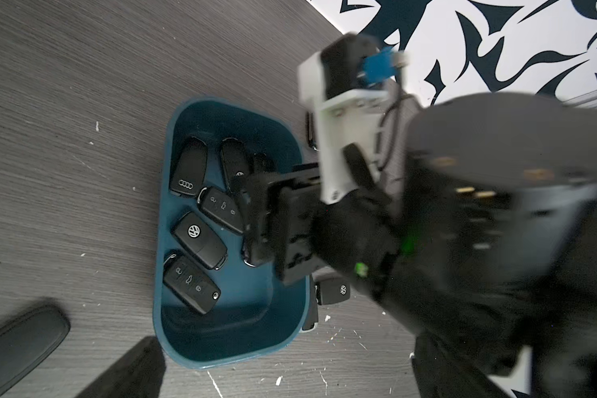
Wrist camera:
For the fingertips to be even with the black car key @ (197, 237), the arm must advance 18cm.
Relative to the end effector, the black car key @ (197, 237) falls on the left.
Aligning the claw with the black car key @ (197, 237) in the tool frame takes 10cm to the left and 8cm down.
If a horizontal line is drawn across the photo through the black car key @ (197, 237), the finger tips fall below it.
